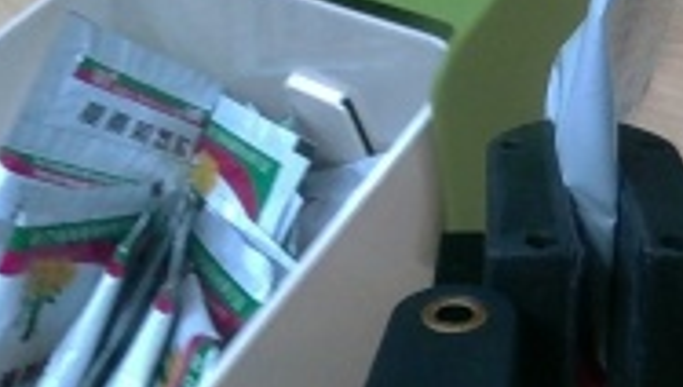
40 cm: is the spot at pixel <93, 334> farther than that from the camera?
Nope.
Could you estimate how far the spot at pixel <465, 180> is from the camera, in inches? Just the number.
8.0
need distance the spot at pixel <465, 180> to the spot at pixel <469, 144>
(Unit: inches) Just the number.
0.4
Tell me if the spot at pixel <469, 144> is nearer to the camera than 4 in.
Nope.
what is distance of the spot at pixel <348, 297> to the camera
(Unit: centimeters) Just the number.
18.4
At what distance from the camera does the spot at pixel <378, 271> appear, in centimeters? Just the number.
18.9
